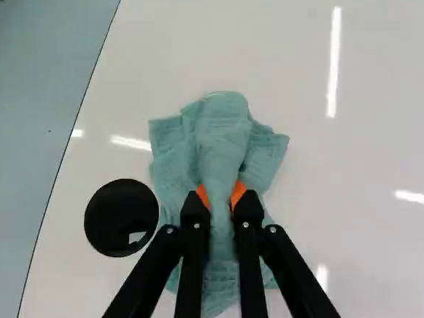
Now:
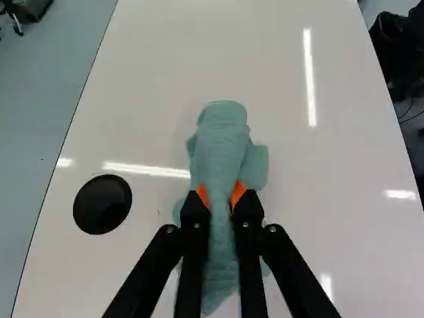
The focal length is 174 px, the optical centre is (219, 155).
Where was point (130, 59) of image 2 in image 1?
[158, 22]
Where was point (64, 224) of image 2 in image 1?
[71, 238]
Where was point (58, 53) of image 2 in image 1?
[67, 15]
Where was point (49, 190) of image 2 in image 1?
[53, 191]
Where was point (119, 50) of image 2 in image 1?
[144, 9]
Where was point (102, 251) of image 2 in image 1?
[119, 278]
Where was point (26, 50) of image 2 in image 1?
[34, 9]
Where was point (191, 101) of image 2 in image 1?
[238, 87]
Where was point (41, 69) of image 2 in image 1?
[49, 32]
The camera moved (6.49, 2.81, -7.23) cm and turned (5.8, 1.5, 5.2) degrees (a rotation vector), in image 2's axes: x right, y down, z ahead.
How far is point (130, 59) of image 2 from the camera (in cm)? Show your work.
Match in image 1: (158, 22)
Lens distortion: small
Corrected for the turn = (158, 22) rotated by (-5.8, -1.5, -5.2) degrees = (147, 53)
Parallax in x = 147 - 130 = 17 px
Pixels from centre = 147 - 219 = -72 px
Depth = (focal length * move right - pixels from centre * move ahead) / parallax = (174 * 6.49 - (-72) * (-7.23)) / 17 = (1129.26 - 520.56) / 17 = 608.7 / 17 = 35.8 cm
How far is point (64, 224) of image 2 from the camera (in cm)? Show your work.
Match in image 1: (71, 238)
Lens distortion: small
Corrected for the turn = (71, 238) rotated by (-5.8, -1.5, -5.2) degrees = (63, 278)
Parallax in y = 278 - 224 = 54 px
Pixels from centre = 278 - 155 = 123 px
Depth = (focal length * move down - pixels from centre * move ahead) / parallax = (174 * 2.81 - 123 * (-7.23)) / 54 = (488.94 - (-889.29)) / 54 = 1378.23 / 54 = 25.5 cm
